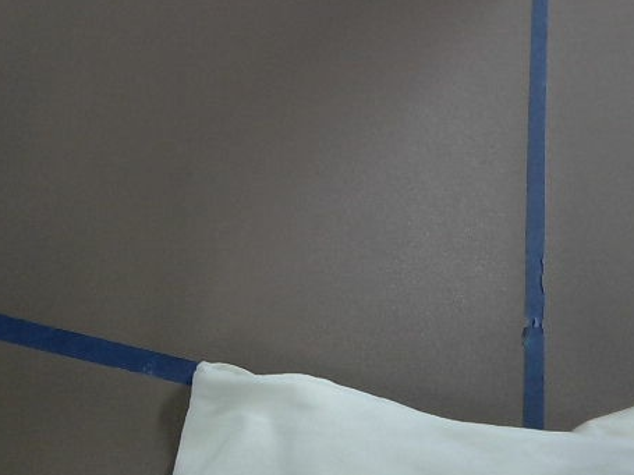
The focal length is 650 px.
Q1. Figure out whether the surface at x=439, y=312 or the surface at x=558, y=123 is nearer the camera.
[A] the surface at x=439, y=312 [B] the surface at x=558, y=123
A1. [A] the surface at x=439, y=312

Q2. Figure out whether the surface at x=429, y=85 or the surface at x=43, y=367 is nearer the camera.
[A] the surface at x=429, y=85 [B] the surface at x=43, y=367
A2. [B] the surface at x=43, y=367

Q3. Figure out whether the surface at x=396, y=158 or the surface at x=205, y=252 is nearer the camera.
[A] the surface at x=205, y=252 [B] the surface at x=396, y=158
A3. [A] the surface at x=205, y=252

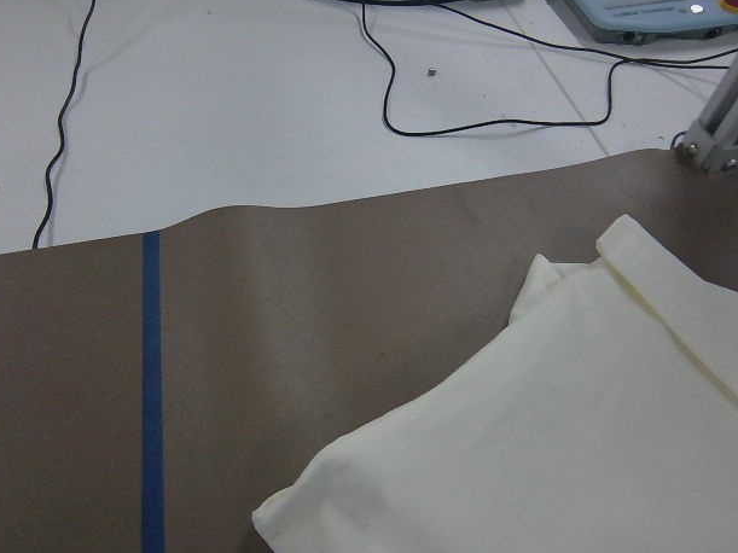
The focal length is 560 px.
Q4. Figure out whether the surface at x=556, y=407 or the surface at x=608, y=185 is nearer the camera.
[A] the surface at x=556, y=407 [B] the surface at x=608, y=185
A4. [A] the surface at x=556, y=407

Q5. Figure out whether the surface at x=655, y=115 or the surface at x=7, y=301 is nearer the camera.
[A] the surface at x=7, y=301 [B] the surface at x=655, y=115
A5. [A] the surface at x=7, y=301

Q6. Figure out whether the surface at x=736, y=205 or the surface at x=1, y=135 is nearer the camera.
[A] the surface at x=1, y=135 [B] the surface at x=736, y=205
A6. [B] the surface at x=736, y=205

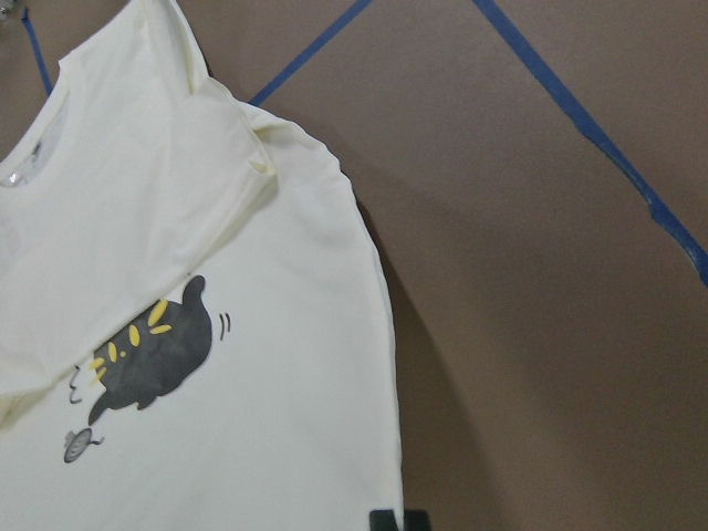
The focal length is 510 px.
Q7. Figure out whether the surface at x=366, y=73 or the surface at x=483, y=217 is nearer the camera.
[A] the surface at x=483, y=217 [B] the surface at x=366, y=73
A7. [A] the surface at x=483, y=217

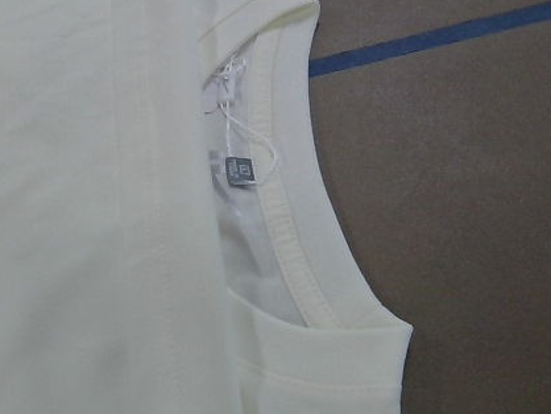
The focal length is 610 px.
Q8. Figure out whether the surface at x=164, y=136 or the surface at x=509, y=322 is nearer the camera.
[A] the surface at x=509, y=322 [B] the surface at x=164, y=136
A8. [A] the surface at x=509, y=322

